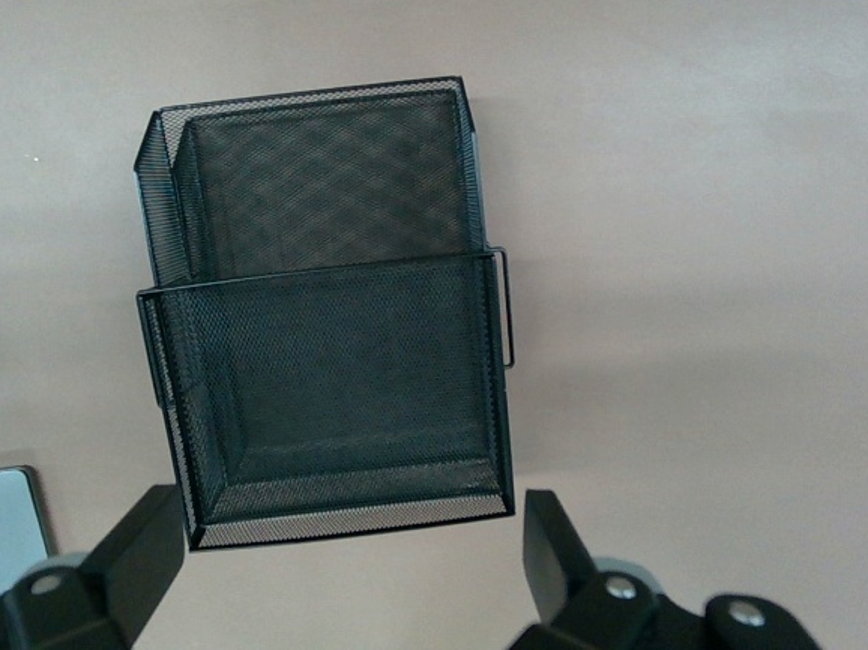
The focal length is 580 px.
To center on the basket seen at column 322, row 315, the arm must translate left.
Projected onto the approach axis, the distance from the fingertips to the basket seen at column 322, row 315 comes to 391 millimeters.
